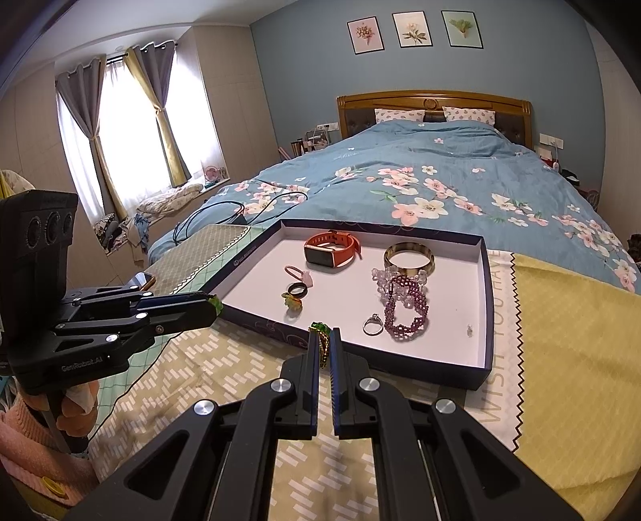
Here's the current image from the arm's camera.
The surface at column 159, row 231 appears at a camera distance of 69.6 in.
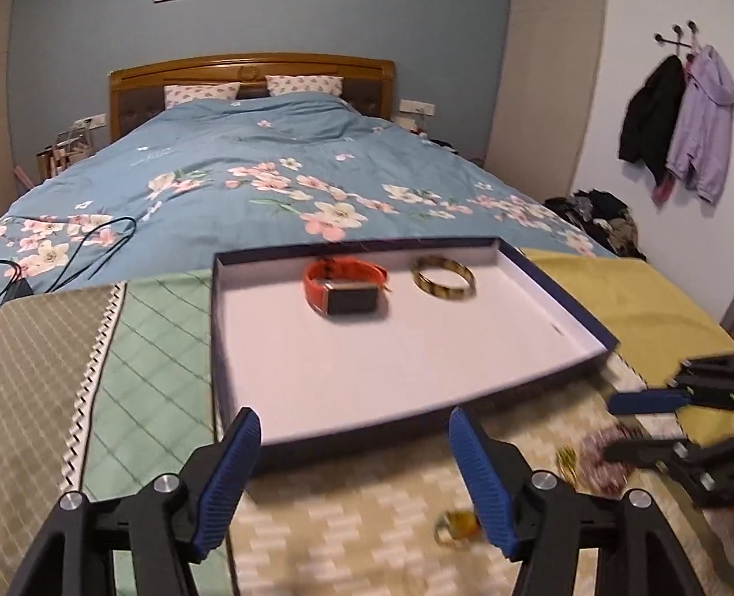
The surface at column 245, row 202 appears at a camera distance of 21.5 in.
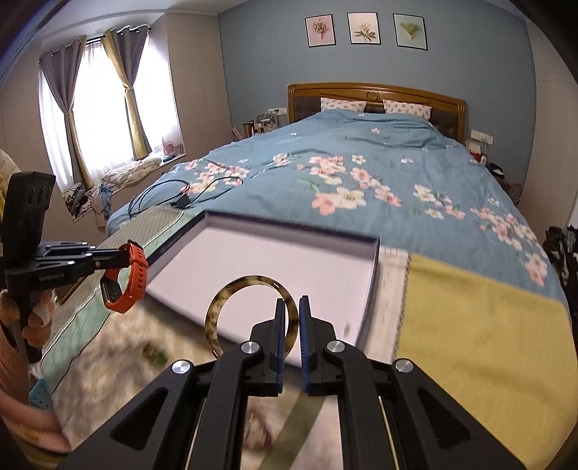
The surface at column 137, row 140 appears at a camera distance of 70.8 in.
